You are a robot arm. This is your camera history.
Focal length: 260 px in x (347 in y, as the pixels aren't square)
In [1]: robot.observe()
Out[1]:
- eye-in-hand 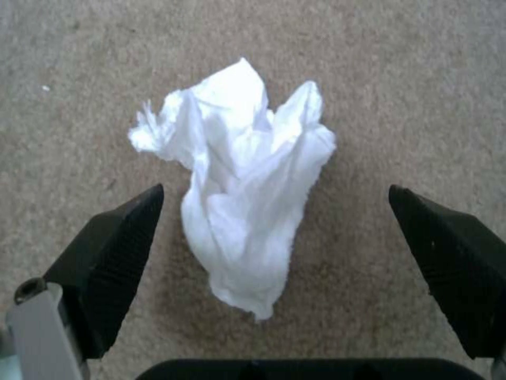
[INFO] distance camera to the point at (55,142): 0.128 m.
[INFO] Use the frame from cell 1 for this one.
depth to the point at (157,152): 0.126 m.
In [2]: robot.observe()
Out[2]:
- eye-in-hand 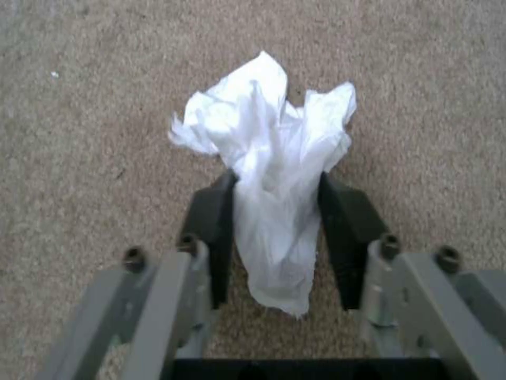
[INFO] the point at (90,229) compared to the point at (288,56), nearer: The point at (90,229).
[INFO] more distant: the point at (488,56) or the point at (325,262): The point at (488,56).
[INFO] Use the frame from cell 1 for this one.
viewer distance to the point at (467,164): 0.136 m.
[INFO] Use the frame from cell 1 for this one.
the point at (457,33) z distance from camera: 0.155 m.
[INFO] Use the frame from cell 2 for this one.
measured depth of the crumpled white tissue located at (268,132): 0.120 m.
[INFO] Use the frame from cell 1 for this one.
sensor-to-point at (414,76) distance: 0.146 m.
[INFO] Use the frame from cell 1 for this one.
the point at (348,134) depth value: 0.136 m.
